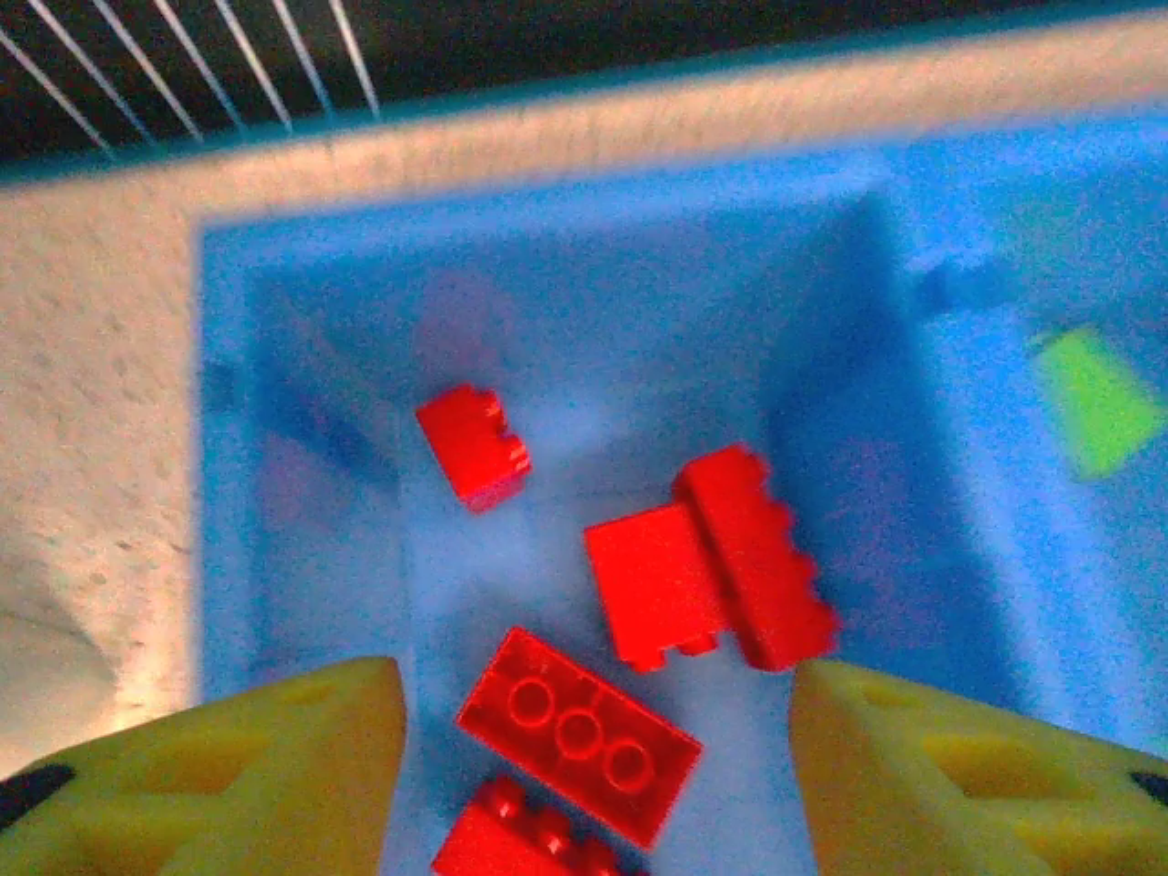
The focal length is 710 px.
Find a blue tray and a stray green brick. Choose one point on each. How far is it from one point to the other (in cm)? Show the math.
Blue tray: pixel (833, 309), depth ≈ 17.8 cm
Stray green brick: pixel (1108, 415), depth ≈ 21.3 cm
Offset in the image plane ≈ 10.0 cm
Depth offset = 21.3 − 17.8 = 3.5 cm
Straight-line distance = √(offset in the image plane² + depth offset²) = √(10.0² + 3.5²) = 10.6 cm
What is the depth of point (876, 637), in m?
0.176
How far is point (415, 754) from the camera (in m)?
0.216
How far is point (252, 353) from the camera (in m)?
0.139
